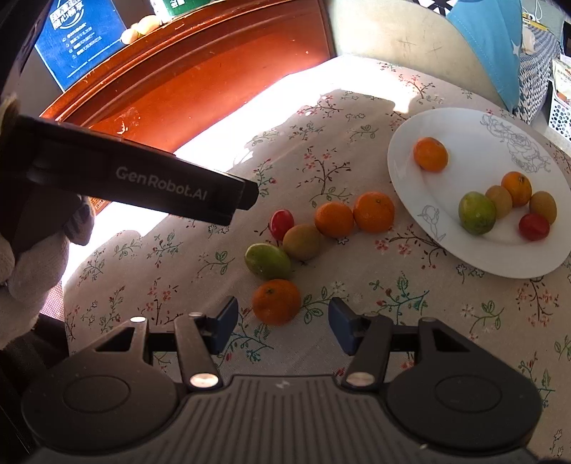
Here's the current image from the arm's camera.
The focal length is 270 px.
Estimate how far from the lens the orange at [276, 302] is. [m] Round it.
~0.16 m

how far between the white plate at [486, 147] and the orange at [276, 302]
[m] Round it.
~0.25 m

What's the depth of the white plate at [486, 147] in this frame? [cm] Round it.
~20 cm

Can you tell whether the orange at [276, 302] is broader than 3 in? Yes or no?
No

